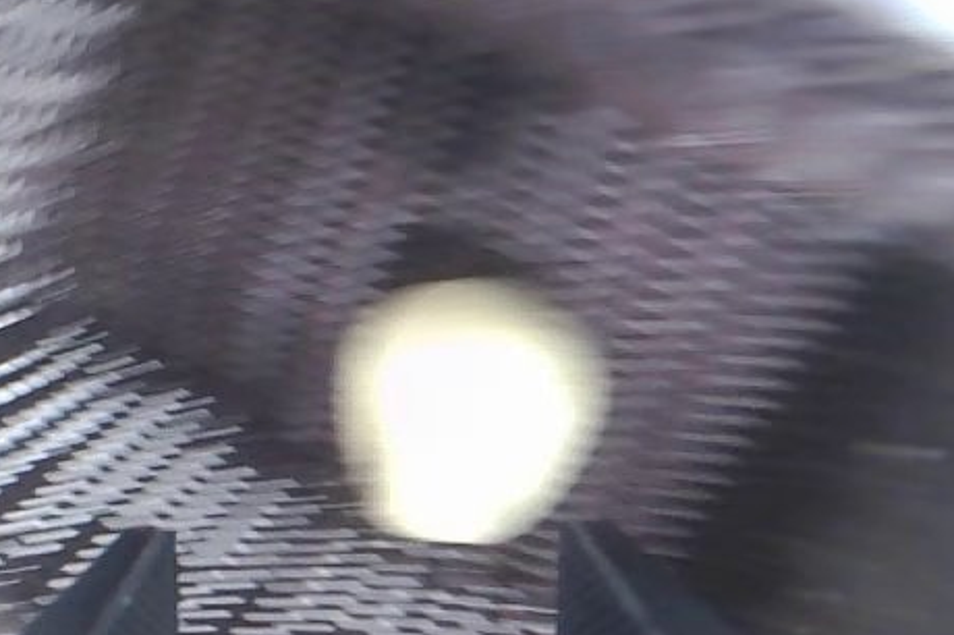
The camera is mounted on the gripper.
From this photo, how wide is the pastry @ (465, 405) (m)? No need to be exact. Best guess: 0.07 metres.
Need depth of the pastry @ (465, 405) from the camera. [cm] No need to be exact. Looks like 26 centimetres.
